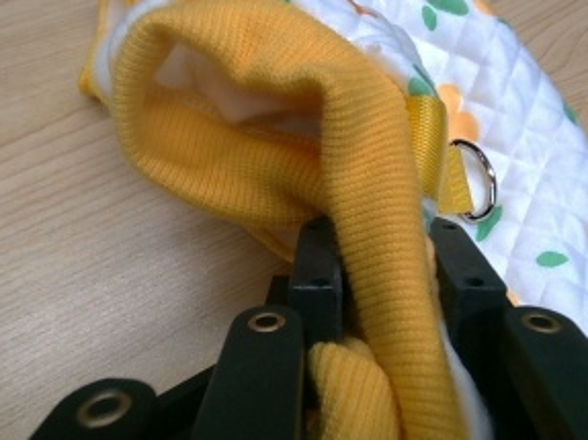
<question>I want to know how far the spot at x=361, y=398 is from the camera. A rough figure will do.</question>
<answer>It's about 0.07 metres away.</answer>
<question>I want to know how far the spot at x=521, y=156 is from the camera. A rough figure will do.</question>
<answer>It's about 0.13 metres away.</answer>
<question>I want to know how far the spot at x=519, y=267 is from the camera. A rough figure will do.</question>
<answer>It's about 0.10 metres away.</answer>
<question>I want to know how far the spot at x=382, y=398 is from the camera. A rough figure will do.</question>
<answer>It's about 0.07 metres away.</answer>
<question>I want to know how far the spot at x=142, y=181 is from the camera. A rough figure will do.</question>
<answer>It's about 0.15 metres away.</answer>
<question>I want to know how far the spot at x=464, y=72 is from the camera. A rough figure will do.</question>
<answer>It's about 0.14 metres away.</answer>
